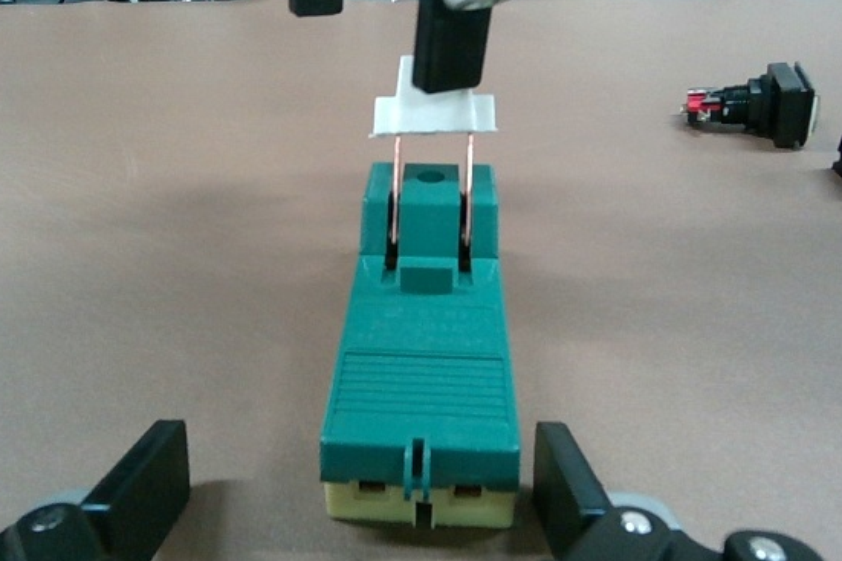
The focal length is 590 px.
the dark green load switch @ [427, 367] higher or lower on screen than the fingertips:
higher
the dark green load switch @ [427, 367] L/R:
right
